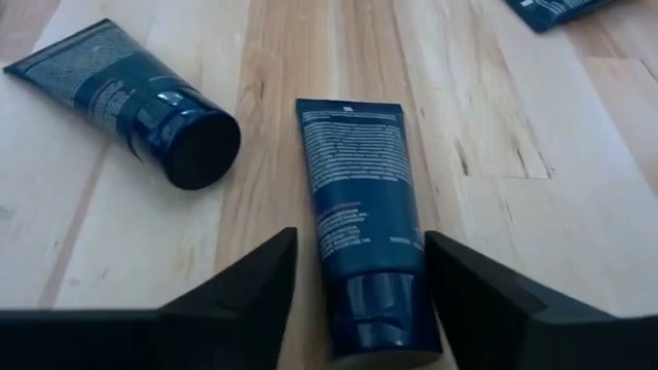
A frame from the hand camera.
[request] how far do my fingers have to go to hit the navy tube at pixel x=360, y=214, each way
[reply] 0.2 centimeters left, 1.4 centimeters up, 0.8 centimeters back
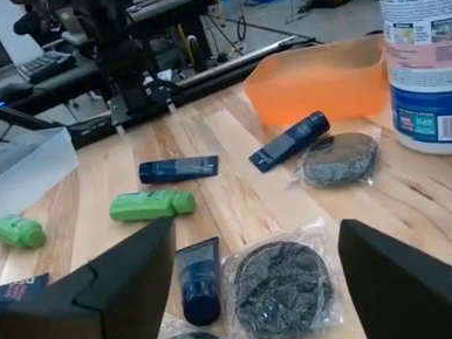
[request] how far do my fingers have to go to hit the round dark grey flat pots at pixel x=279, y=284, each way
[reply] 3.3 centimeters right, 13.1 centimeters down, 14.8 centimeters forward
